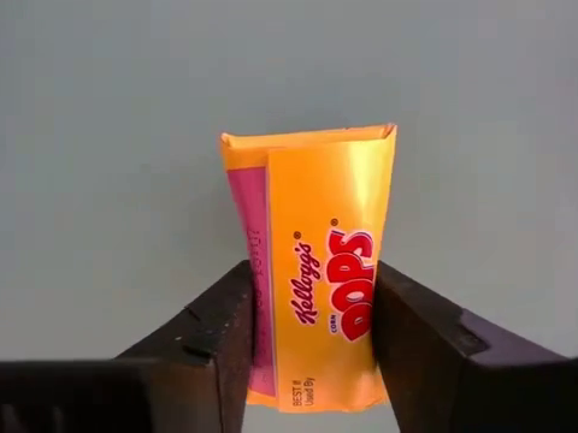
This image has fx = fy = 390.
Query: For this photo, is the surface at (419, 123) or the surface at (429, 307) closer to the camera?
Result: the surface at (429, 307)
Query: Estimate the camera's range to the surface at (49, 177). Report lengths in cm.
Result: 22.3 centimetres
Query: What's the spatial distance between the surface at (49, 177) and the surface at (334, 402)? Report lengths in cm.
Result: 20.7 centimetres
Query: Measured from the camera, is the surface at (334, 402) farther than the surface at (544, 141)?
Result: nope
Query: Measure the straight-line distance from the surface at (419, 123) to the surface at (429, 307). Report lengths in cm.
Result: 15.3 centimetres
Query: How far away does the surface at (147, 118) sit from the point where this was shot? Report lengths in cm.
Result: 21.6 centimetres
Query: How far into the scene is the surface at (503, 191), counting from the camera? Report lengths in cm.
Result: 20.9 centimetres
